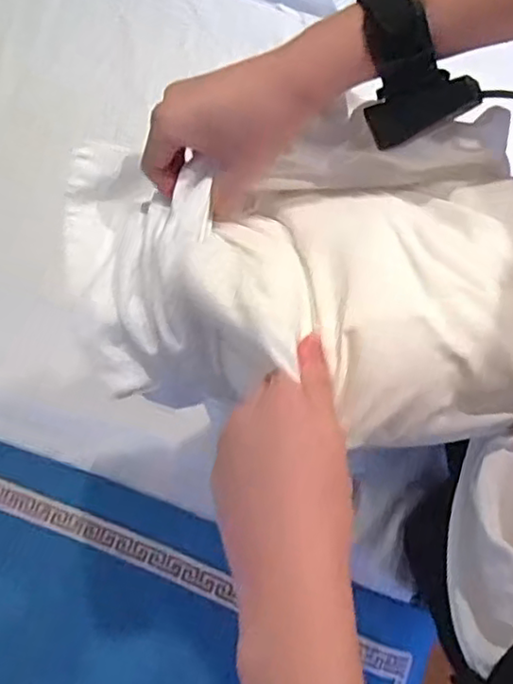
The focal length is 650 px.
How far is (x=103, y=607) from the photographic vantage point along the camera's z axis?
0.938 m

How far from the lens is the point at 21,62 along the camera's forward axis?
1038 millimetres

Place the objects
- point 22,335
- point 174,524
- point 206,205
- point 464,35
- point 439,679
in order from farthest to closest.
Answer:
point 22,335 > point 174,524 > point 439,679 > point 206,205 > point 464,35

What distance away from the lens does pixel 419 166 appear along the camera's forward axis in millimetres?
421

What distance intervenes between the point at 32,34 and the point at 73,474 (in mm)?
685

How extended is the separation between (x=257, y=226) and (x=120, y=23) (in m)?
0.773

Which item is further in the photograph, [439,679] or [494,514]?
[439,679]

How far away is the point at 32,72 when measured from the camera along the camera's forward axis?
103.9 centimetres

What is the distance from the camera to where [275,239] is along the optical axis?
0.422 m

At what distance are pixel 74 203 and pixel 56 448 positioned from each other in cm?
50.9

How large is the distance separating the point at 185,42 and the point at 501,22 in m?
0.790

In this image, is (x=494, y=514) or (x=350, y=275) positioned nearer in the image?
(x=350, y=275)

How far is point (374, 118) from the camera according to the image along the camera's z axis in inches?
14.97

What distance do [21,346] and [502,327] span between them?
766mm

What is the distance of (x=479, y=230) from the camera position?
383mm

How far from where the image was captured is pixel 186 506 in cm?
88.9

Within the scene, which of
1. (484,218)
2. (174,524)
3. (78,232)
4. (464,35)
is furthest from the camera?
(174,524)

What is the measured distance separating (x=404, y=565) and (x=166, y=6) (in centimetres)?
89.5

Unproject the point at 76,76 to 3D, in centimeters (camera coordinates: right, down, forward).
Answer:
(-29.2, -43.2, 103.6)

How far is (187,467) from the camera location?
0.897 meters

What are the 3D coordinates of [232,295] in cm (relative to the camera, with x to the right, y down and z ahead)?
(-1.3, -2.9, 38.6)

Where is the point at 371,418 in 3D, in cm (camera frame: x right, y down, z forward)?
(6.7, 4.2, 38.2)

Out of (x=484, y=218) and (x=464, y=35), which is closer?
(x=464, y=35)
